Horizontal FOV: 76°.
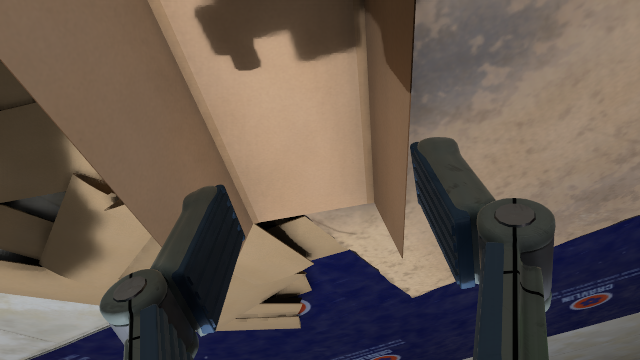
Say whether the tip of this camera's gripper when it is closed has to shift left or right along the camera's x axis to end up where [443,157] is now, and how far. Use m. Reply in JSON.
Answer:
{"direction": "right", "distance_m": 0.033}

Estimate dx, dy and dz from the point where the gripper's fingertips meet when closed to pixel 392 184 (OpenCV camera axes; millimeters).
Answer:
(44, -6, 126)

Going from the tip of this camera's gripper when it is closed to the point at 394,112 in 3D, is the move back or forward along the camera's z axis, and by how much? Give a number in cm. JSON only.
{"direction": "forward", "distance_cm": 7.8}

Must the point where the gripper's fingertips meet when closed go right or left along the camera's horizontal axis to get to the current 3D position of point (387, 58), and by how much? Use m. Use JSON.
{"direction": "right", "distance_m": 0.030}

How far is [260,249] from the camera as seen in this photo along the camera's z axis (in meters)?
0.502

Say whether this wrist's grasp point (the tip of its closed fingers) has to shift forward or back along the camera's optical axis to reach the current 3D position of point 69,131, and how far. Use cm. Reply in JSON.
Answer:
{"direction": "forward", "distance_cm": 3.0}

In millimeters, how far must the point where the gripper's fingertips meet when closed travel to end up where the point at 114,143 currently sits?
107

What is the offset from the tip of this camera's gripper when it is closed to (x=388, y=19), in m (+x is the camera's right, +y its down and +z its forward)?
(0.028, -0.077, 0.047)

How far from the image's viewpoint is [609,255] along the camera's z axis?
0.816m

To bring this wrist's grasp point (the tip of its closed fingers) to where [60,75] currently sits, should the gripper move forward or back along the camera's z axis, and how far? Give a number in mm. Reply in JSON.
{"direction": "forward", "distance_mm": 23}

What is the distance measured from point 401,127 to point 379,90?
29 millimetres

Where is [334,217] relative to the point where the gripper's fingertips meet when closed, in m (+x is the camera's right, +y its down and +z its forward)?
(0.011, 0.022, 0.210)

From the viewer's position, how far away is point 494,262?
7.7cm

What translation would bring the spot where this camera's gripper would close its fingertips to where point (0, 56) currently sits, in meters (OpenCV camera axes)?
(-0.102, -0.048, 0.002)

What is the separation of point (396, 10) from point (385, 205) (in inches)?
6.07

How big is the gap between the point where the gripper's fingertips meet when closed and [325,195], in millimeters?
185

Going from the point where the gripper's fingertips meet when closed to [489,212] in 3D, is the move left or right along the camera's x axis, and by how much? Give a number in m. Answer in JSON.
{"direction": "right", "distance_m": 0.036}

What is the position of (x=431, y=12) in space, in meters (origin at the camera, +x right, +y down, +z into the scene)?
(0.056, -0.085, 0.207)

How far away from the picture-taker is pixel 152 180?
20.6 centimetres

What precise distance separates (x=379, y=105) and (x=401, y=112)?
3.4cm
